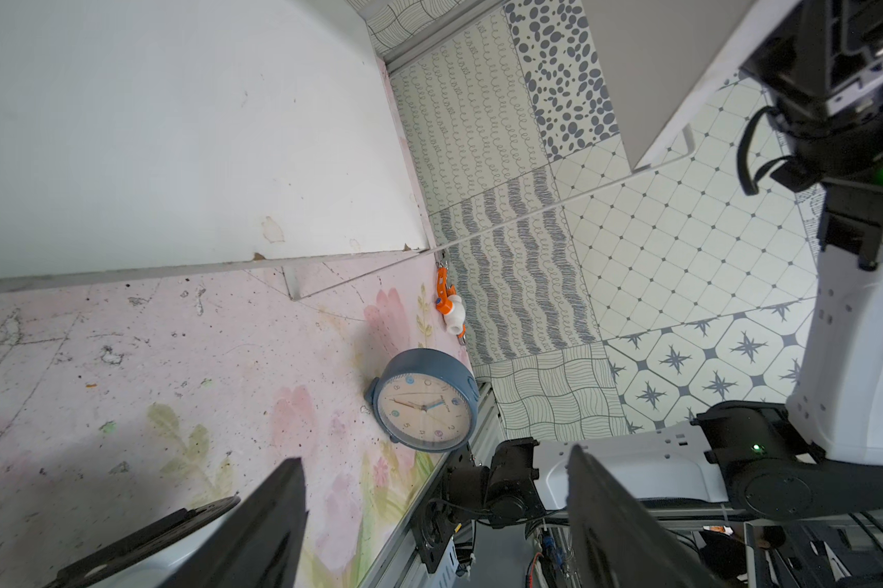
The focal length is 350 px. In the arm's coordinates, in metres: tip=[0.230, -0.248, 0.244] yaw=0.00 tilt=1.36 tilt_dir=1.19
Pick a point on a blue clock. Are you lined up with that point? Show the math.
Blue clock: at (422, 397)
Spot straight below the gripper: (72, 523)
Error right in the image ≈ 0.239 m
Error up in the image ≈ 0.131 m
Image right, in the arm's axes = (cos(yaw), sin(yaw)) = (cos(0.00), sin(0.00)) = (1.000, 0.000)
Image up, in the arm's axes = (-sin(yaw), cos(yaw)) = (0.000, 1.000)
Move = error right * image right + error up * image up = 0.239 * (1.000, 0.000) + 0.131 * (0.000, 1.000) = (0.239, 0.131) m
New position = tip + move = (0.230, -0.248) + (0.239, 0.131) = (0.469, -0.117) m
Length of the move = sqrt(0.239^2 + 0.131^2) = 0.273 m
Lined up (within 0.02 m)? 0.273 >= 0.02, so no
